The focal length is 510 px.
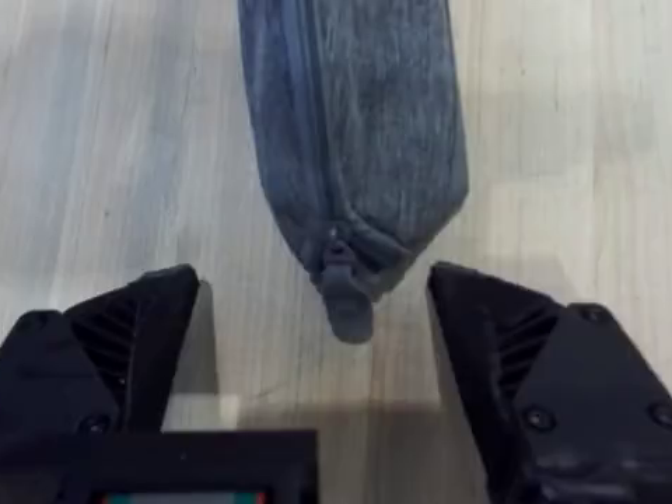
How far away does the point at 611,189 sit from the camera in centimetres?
22.5

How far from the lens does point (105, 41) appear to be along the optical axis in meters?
0.24

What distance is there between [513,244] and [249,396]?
129 mm

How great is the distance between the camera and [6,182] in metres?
0.23

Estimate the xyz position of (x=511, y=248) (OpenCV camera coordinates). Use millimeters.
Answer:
(75, -2, 222)

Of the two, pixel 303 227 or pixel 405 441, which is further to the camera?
pixel 405 441

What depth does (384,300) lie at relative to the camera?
0.22 metres

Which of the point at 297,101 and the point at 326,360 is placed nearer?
the point at 297,101

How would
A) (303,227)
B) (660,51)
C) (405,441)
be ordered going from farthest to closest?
(660,51) → (405,441) → (303,227)

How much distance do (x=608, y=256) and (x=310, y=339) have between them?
130 millimetres

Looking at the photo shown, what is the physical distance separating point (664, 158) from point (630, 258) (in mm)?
47

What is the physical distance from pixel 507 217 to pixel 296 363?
0.11 meters

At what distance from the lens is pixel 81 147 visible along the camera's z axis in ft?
0.78

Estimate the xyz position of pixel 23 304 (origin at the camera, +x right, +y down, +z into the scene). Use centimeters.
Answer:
(-14.2, 2.4, 22.5)

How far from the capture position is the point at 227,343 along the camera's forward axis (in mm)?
220

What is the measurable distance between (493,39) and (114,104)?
0.18 metres

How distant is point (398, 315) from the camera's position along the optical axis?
0.720 ft

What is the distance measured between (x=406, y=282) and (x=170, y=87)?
14.4 centimetres

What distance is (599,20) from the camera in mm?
238

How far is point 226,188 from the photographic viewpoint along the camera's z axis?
23.1 centimetres

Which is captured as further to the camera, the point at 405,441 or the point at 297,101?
the point at 405,441

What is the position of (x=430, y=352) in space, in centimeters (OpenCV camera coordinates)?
(3.9, 4.2, 21.7)

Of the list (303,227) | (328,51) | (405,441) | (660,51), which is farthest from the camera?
(660,51)
